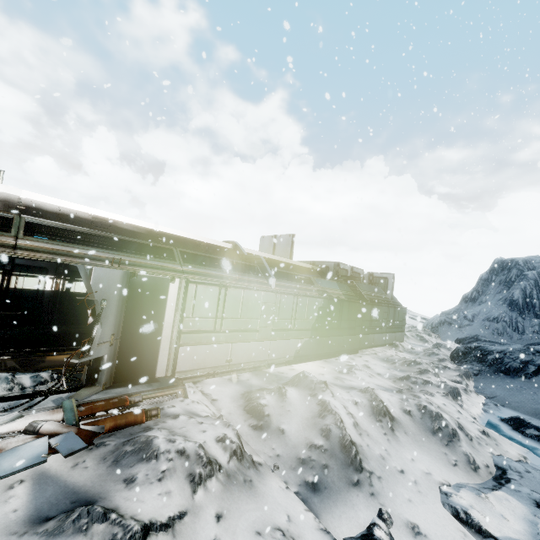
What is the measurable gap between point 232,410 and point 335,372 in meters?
5.36

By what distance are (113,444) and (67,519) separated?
4.80ft

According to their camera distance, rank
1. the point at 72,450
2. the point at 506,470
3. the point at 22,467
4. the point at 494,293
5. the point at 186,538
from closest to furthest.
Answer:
the point at 186,538 < the point at 22,467 < the point at 72,450 < the point at 506,470 < the point at 494,293

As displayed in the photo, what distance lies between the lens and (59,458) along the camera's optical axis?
426cm

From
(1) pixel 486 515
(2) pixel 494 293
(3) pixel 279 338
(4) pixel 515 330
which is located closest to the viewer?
(1) pixel 486 515

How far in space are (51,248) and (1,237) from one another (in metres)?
0.79

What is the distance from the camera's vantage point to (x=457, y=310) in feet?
112

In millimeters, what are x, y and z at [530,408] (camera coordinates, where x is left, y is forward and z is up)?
(-11177, 11594, -5960)

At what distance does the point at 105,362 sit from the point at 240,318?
395cm

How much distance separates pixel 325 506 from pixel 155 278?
603 centimetres

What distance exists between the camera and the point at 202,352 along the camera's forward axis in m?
7.93

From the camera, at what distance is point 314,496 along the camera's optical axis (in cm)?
491

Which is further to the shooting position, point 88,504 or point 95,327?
point 95,327

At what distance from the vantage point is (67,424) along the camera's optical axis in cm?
461

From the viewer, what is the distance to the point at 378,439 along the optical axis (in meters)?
6.62

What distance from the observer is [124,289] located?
6.34 meters

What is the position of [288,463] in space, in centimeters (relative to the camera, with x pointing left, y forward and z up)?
(-39, 550, -394)

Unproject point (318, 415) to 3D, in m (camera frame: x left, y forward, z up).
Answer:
(-1.21, 6.74, -3.63)

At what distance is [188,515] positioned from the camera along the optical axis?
11.7 feet

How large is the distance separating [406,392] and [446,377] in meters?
6.90

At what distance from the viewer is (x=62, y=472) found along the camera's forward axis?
13.1 feet

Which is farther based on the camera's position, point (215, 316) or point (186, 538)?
point (215, 316)
